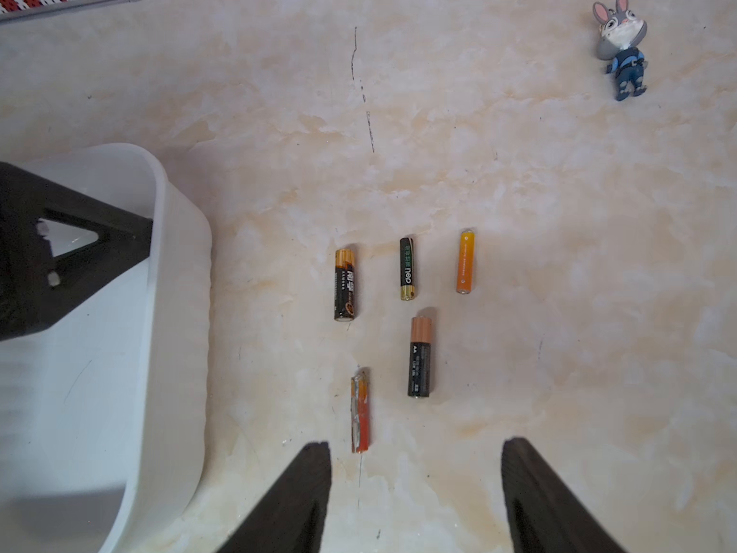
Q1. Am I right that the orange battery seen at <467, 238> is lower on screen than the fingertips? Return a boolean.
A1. False.

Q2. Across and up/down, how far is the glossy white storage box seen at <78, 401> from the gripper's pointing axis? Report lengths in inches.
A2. It's 9.7 in to the left and 3.5 in down.

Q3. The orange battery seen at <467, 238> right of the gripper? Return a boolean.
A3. true

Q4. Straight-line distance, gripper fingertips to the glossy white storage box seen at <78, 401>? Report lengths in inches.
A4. 11.2 in from the fingertips.

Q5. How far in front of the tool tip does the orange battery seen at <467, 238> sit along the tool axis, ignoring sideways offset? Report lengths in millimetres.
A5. About 165 mm.

